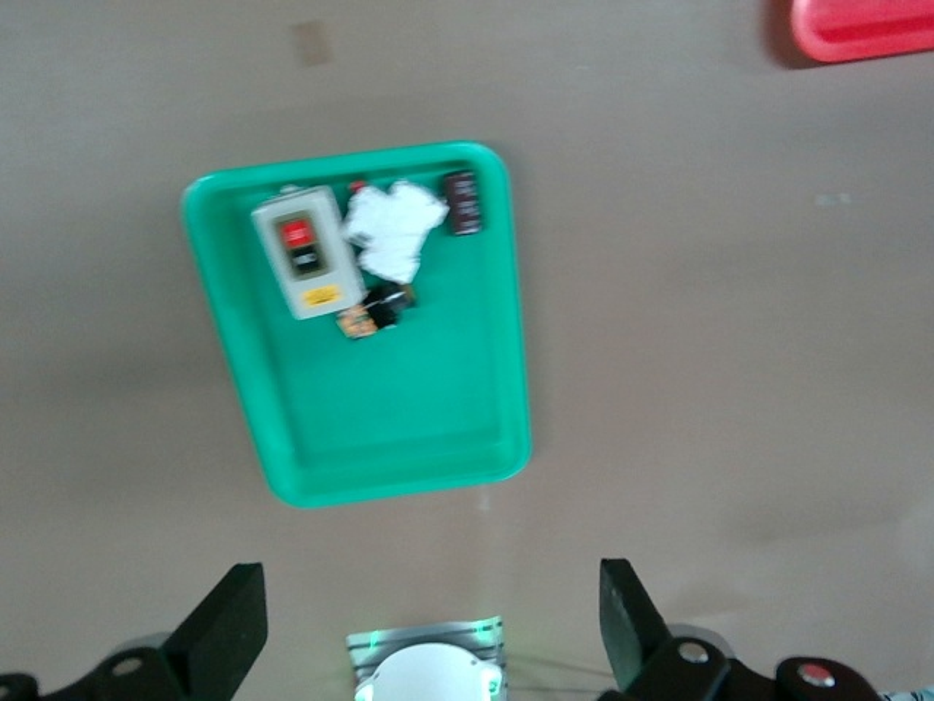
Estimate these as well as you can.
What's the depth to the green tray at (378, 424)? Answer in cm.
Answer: ~57.7 cm
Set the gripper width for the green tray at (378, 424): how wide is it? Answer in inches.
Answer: ~10.5 in
